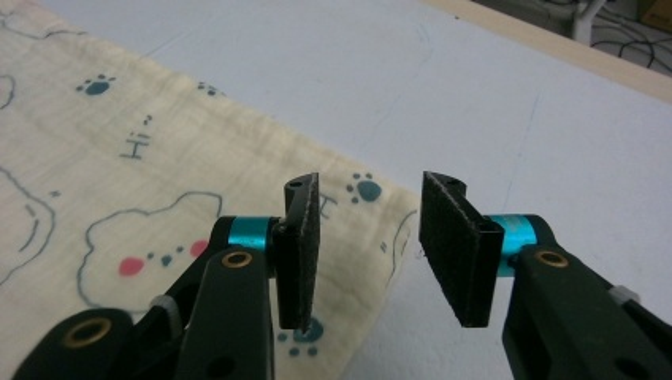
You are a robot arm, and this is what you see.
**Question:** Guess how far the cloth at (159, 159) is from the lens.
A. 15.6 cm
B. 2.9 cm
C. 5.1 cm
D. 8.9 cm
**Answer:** A.

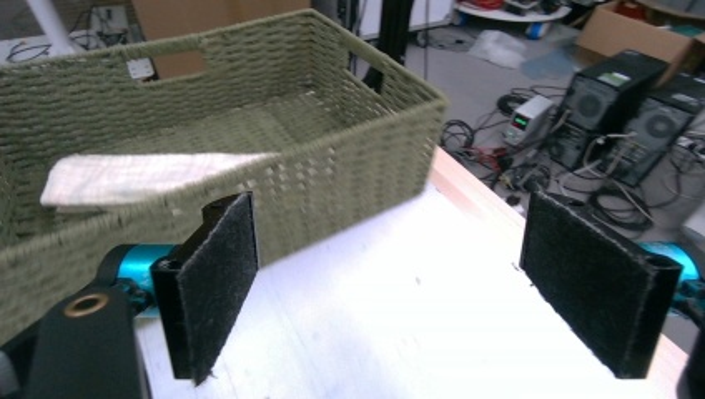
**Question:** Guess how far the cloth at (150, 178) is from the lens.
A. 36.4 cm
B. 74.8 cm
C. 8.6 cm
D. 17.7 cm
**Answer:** A.

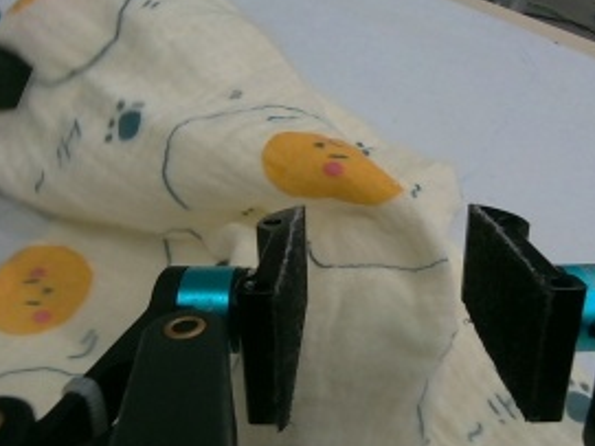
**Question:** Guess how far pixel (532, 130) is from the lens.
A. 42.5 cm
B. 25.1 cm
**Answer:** B.

